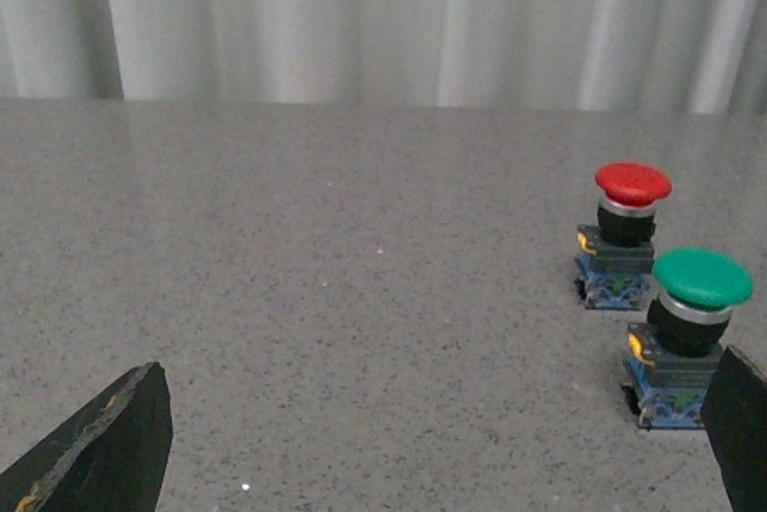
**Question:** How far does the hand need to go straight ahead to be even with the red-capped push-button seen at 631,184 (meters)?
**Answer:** 0.23 m

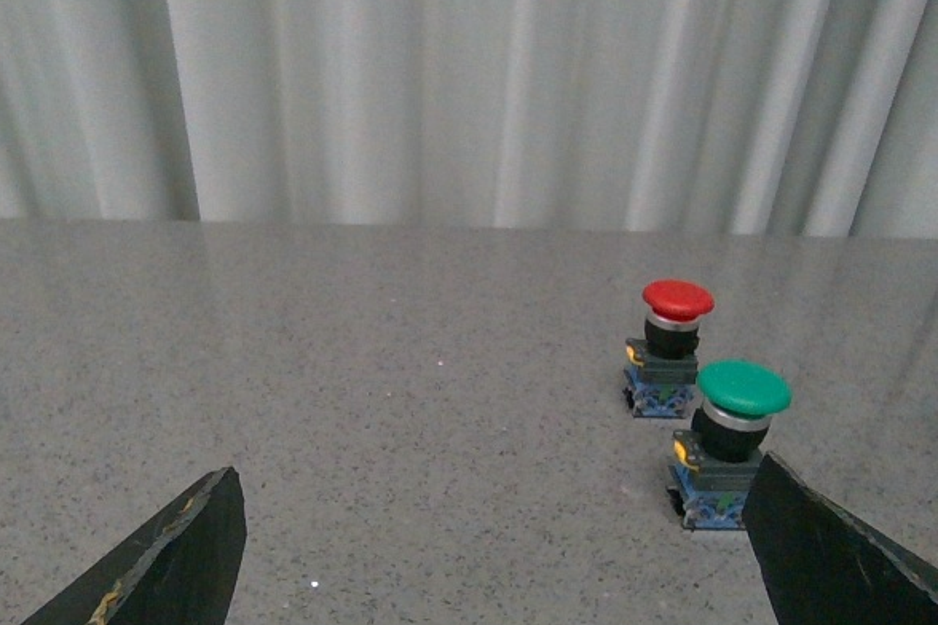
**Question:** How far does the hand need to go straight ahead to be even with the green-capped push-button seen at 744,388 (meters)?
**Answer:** 0.15 m

